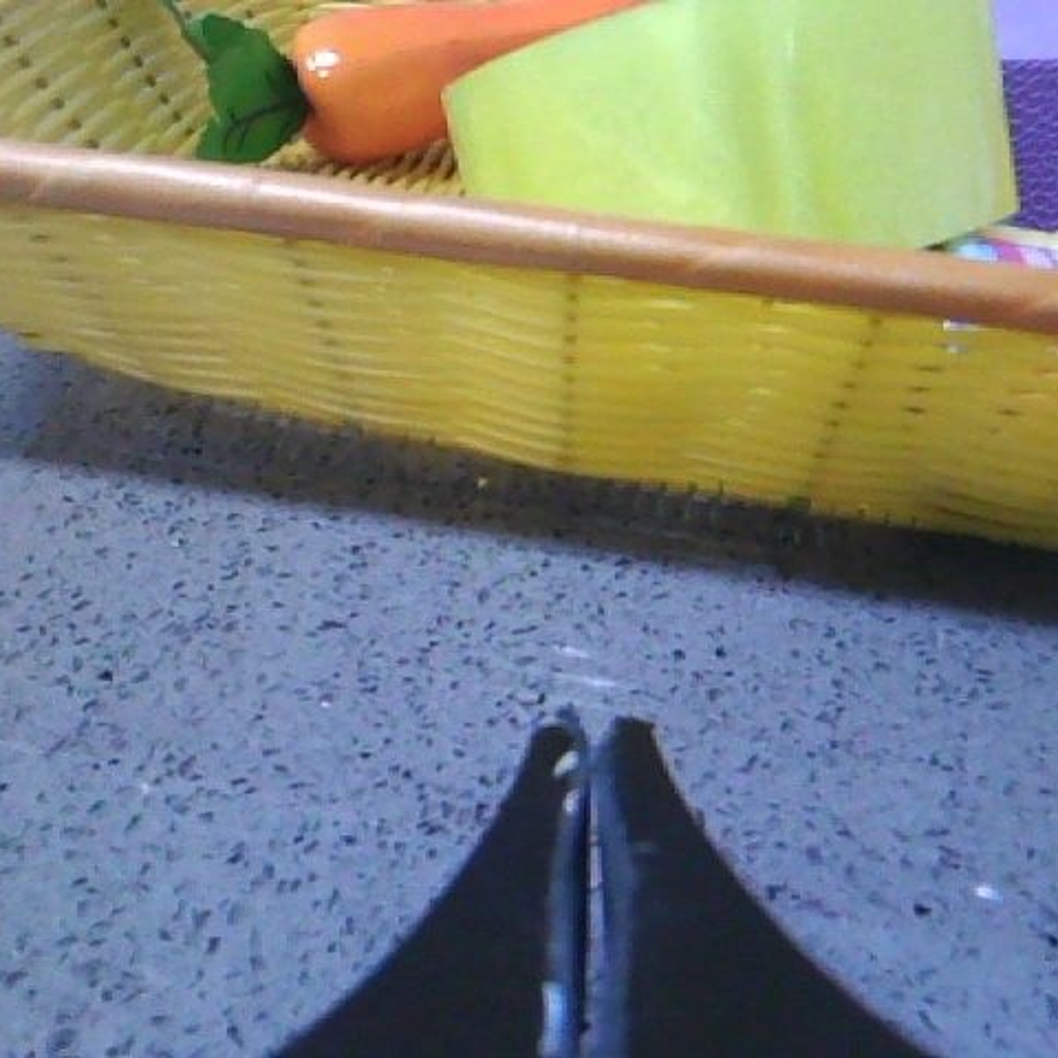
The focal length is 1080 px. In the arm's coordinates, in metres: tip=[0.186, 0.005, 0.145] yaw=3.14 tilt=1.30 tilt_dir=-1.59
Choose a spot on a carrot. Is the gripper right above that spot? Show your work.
Carrot: pixel (428, 65)
Going straight down, the gripper lands at: (577, 1009)
Gap right in the picture: about -0.042 m
Gap up in the picture: about 0.256 m
Picture right, in the arm's axes = (cos(yaw), sin(yaw)) = (cos(3.14), sin(3.14)) = (-1.000, 0.002)
Picture up, in the arm's axes = (-sin(yaw), cos(yaw)) = (-0.002, -1.000)
Move = gap right * picture right + gap up * picture up = -0.042 * (-1.000, 0.002) + 0.256 * (-0.002, -1.000) = (0.041, -0.256) m
Target = tip + move = (0.186, 0.005) + (0.041, -0.256) = (0.227, -0.251) m
Length of the move = sqrt(0.041^2 + (-0.256)^2) = 0.259 m
Lined up (within 0.02 m)? 0.259 >= 0.02, so no
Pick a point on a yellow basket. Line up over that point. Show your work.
Yellow basket: pixel (536, 355)
Going straight down, the gripper lands at: (577, 1009)
Gap right in the picture: about -0.008 m
Gap up in the picture: about 0.089 m
Picture right, in the arm's axes = (cos(yaw), sin(yaw)) = (cos(3.14), sin(3.14)) = (-1.000, 0.002)
Picture up, in the arm's axes = (-sin(yaw), cos(yaw)) = (-0.002, -1.000)
Move = gap right * picture right + gap up * picture up = -0.008 * (-1.000, 0.002) + 0.089 * (-0.002, -1.000) = (0.008, -0.089) m
Target = tip + move = (0.186, 0.005) + (0.008, -0.089) = (0.194, -0.084) m
Length of the move = sqrt(0.008^2 + (-0.089)^2) = 0.089 m
Lined up already (within 0.02 m)? 0.089 >= 0.02, so no
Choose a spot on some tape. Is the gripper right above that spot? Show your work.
Tape: pixel (759, 111)
Going straight down, the gripper lands at: (577, 1009)
Gap right in the picture: about 0.027 m
Gap up in the picture: about 0.105 m
Picture right, in the arm's axes = (cos(yaw), sin(yaw)) = (cos(3.14), sin(3.14)) = (-1.000, 0.002)
Picture up, in the arm's axes = (-sin(yaw), cos(yaw)) = (-0.002, -1.000)
Move = gap right * picture right + gap up * picture up = 0.027 * (-1.000, 0.002) + 0.105 * (-0.002, -1.000) = (-0.027, -0.105) m
Target = tip + move = (0.186, 0.005) + (-0.027, -0.105) = (0.159, -0.100) m
Length of the move = sqrt((-0.027)^2 + (-0.105)^2) = 0.108 m
Lined up (within 0.02 m)? 0.108 >= 0.02, so no
